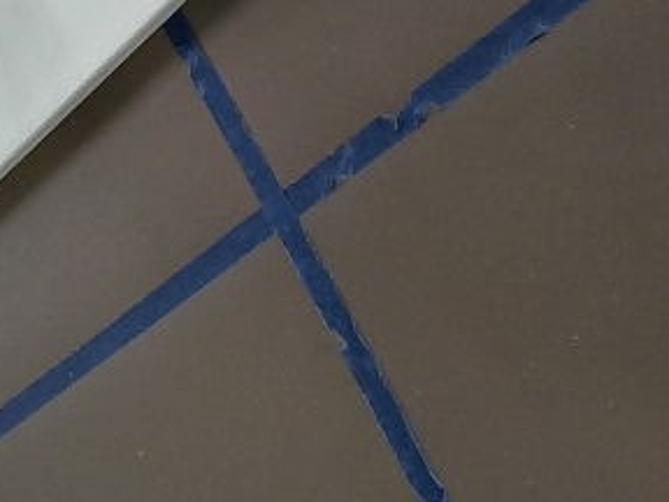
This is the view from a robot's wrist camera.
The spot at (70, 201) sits 15.3in from the camera.
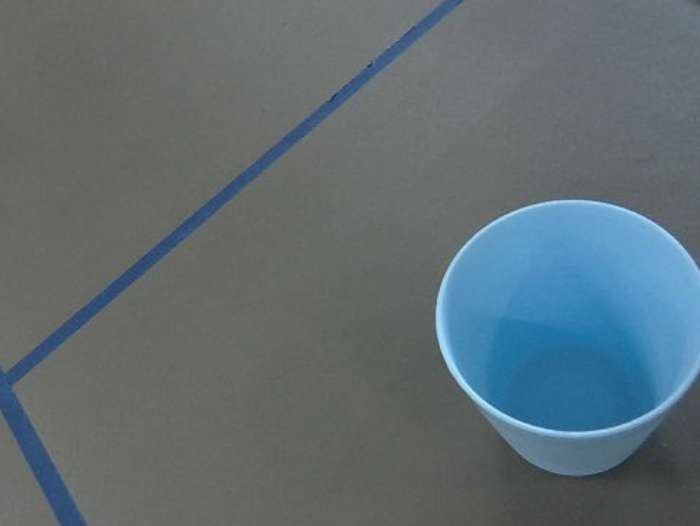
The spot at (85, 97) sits 18.1in from the camera.
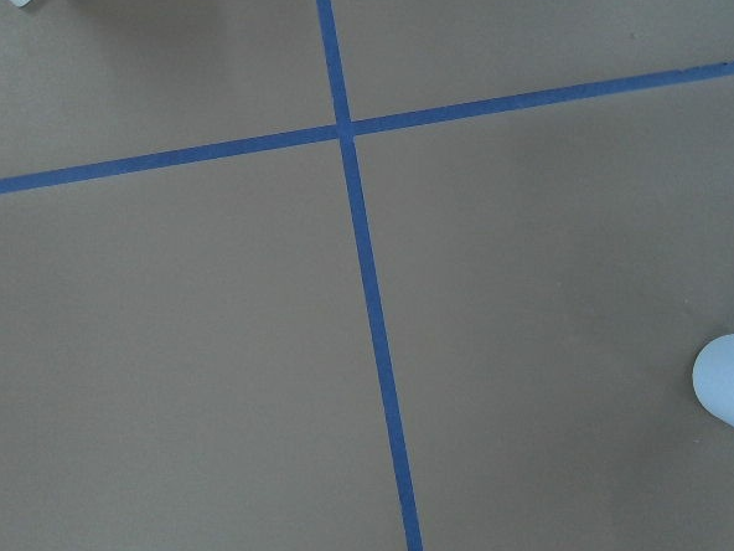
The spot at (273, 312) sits 15.1in from the camera.
